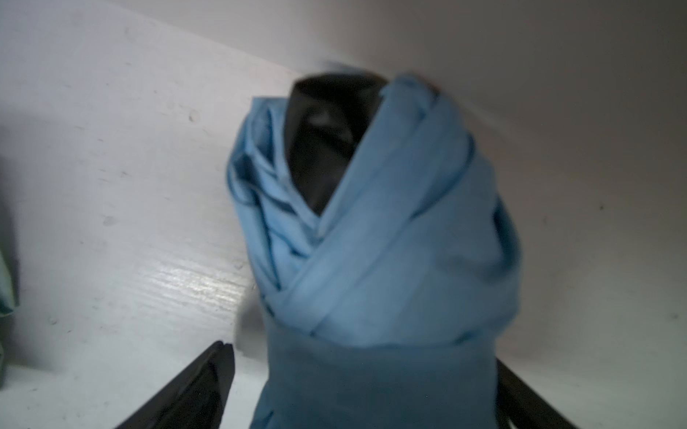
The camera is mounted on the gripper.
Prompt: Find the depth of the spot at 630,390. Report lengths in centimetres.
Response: 11.0

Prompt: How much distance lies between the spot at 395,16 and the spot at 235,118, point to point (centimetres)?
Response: 6.2

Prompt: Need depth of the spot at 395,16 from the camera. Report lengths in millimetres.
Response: 79

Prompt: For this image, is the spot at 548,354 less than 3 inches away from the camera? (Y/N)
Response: N.

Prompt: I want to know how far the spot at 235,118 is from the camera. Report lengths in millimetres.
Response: 86

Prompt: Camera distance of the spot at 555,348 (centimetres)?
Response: 10.6

